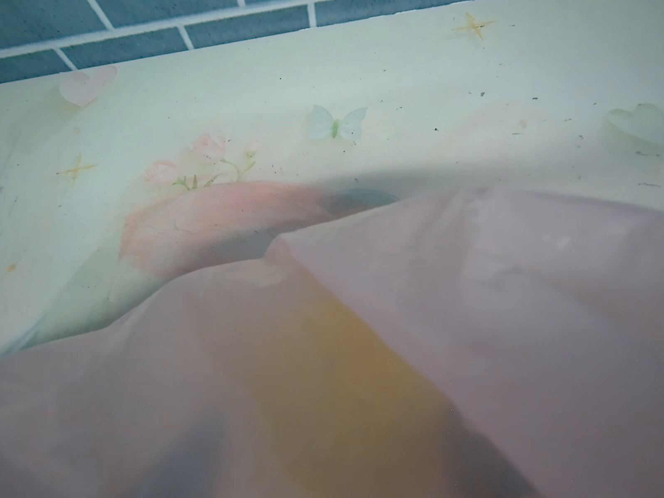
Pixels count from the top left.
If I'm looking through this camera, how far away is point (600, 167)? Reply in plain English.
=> 17.5 centimetres from the camera.
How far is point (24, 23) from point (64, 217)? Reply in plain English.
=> 19.8 centimetres
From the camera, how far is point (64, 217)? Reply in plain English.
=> Estimated at 19.3 centimetres.
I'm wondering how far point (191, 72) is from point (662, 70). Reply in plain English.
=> About 35.7 centimetres apart.
